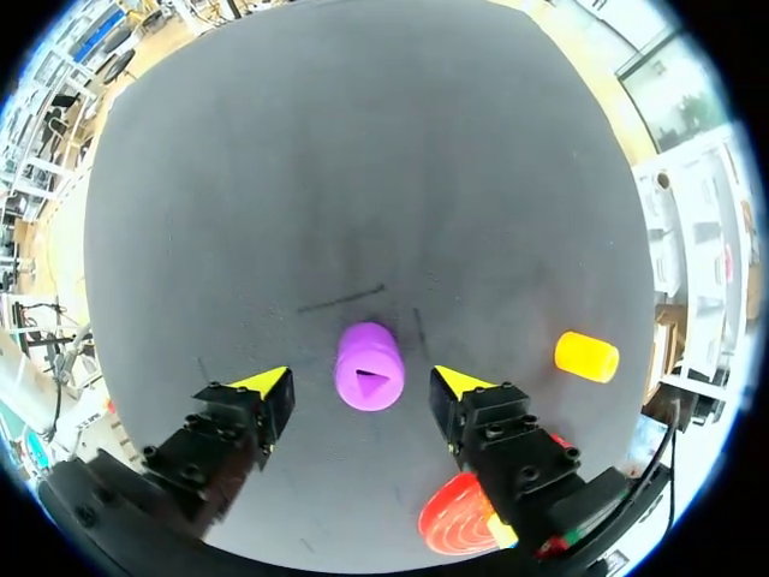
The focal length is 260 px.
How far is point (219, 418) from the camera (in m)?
0.067
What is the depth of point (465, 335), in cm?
15.4
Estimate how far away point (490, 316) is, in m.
0.155
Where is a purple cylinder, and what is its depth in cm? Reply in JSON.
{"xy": [367, 364], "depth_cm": 9.7}
